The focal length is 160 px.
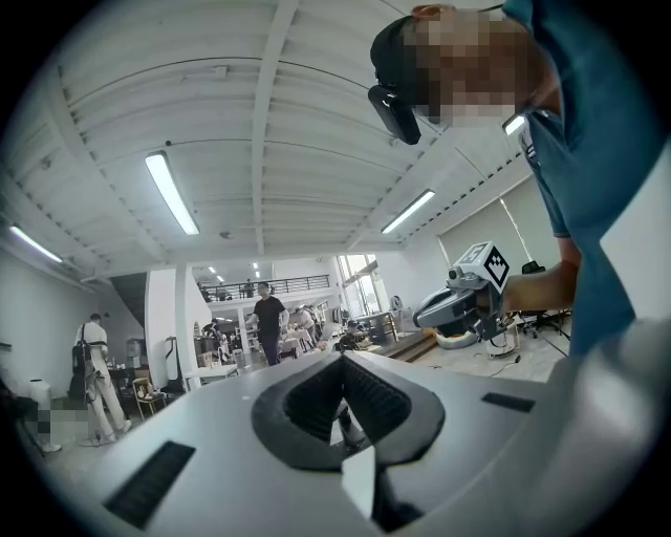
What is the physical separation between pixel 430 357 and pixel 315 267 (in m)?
4.278

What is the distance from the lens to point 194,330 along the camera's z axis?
346.6cm

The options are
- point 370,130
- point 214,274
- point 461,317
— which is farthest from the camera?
point 214,274

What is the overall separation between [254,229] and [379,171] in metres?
2.111

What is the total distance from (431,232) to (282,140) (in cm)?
387.5

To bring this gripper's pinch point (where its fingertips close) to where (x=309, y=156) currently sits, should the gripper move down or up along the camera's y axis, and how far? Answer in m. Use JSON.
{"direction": "up", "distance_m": 1.260}

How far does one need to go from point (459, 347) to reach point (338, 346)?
255.0 cm

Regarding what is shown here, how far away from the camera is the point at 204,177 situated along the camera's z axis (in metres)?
1.283

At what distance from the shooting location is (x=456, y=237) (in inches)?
127.63

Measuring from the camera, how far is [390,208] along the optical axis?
9.010 ft

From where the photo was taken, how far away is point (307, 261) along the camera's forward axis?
544.9cm

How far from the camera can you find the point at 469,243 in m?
2.999

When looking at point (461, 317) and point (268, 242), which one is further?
point (268, 242)

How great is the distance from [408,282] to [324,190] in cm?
375.4

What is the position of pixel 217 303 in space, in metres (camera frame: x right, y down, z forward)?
(-4.321, 1.247, 4.865)

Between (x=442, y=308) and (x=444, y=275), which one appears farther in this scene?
(x=444, y=275)

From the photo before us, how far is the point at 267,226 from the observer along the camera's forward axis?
2454 millimetres

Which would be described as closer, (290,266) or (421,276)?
(421,276)

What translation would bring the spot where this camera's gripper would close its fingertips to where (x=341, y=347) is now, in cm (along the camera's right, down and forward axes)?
(4.4, 93.8, 176.4)

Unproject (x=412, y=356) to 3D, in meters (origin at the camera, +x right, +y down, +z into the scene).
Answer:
(1.597, 1.844, 2.923)

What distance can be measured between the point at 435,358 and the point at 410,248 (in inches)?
116.89

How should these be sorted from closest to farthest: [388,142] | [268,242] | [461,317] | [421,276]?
[461,317]
[388,142]
[268,242]
[421,276]

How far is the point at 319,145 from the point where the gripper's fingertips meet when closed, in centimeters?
183.5

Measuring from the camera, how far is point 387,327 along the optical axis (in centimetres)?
451.4

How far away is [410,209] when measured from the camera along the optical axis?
2.214 meters

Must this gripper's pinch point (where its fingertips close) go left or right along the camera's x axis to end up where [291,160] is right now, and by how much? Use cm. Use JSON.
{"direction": "left", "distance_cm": 49.2}

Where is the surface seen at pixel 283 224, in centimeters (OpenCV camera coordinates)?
(-90.2, -74.8, 254.2)
